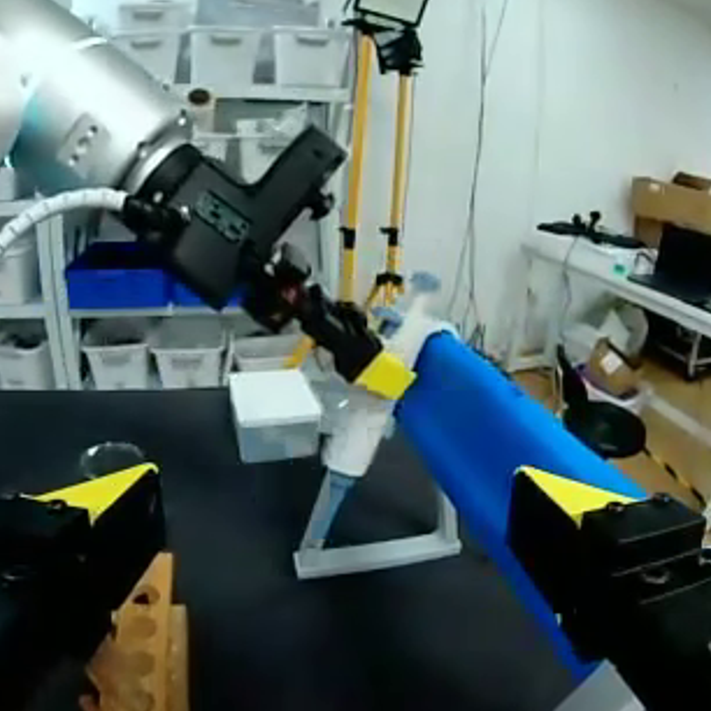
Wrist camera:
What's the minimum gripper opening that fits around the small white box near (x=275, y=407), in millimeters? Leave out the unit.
102

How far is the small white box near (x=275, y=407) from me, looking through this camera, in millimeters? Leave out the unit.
597

